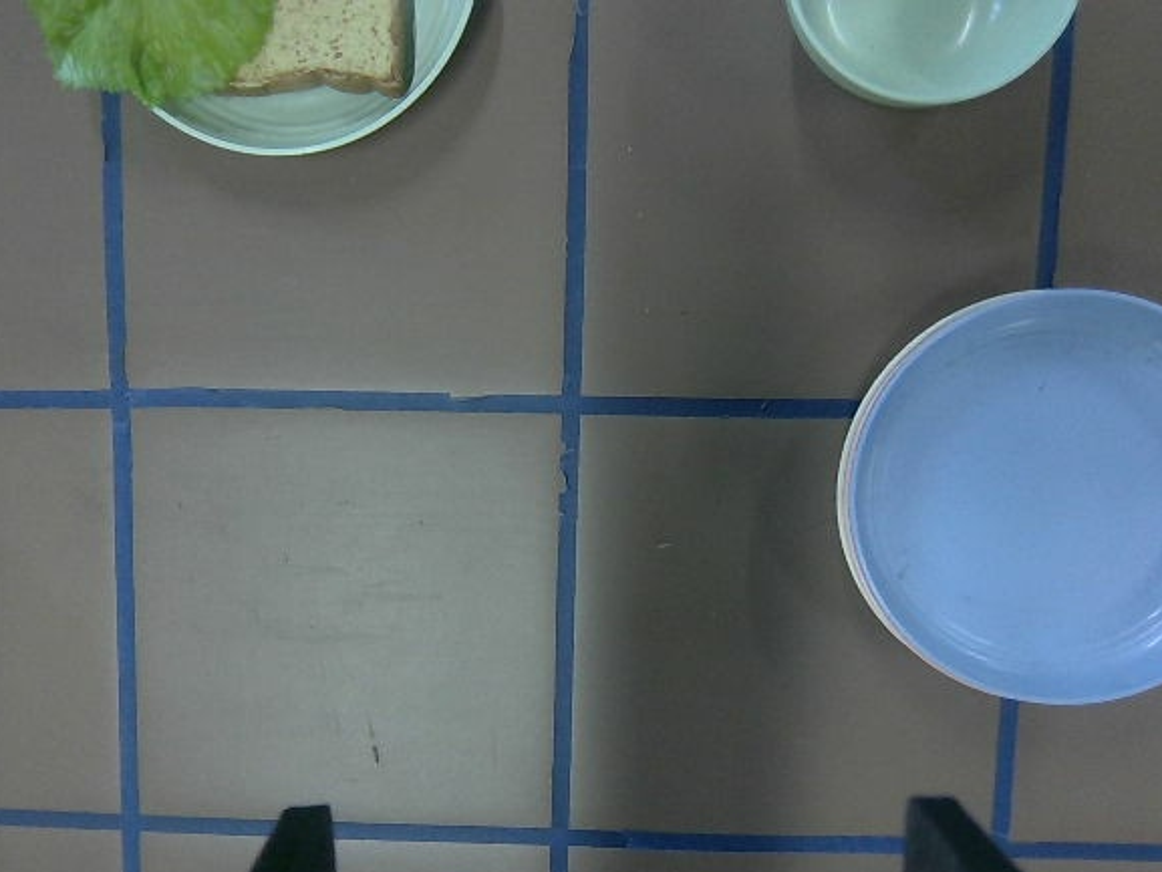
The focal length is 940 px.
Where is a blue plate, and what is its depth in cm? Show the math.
Location: (1022, 494)
Edge pixels: (1007, 295), (1007, 697)
Size in the image = 697 - 295 = 402 px
True size ≈ 20.5 cm
Depth = focal length · true size / size in the image = 940 · 20.5 / 402 = 47.9 cm
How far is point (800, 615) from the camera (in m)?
0.51
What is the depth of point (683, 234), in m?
0.48
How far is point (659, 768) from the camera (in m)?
0.52
